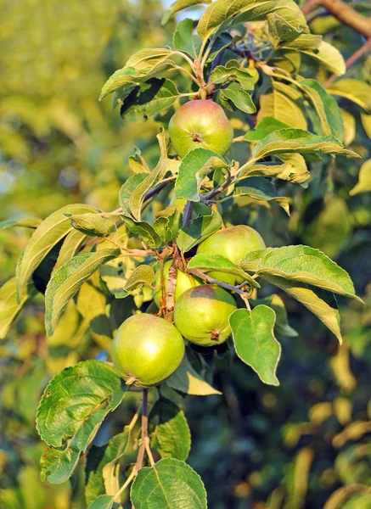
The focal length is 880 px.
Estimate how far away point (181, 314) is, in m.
0.640
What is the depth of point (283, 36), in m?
0.765
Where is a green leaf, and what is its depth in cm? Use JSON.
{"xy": [75, 414], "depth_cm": 69.8}
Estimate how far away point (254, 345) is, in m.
0.609
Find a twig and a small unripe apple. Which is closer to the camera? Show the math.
Twig: pixel (143, 431), depth ≈ 71.4 cm
Small unripe apple: pixel (147, 349), depth ≈ 62.7 cm
Compare the depths: 62.7 < 71.4
Closer to the camera: small unripe apple
